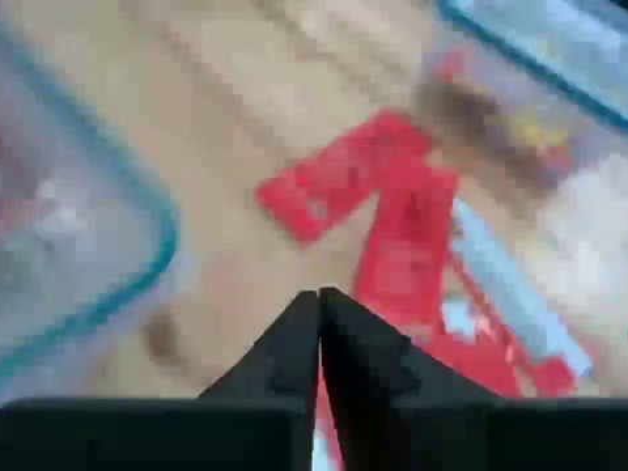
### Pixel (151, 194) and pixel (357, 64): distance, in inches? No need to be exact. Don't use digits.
Nine inches

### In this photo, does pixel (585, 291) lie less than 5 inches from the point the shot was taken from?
No

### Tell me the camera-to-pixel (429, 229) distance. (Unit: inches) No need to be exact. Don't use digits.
Eleven inches

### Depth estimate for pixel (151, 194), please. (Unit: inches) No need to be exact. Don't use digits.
Nine inches

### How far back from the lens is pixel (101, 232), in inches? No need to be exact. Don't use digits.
Eight inches

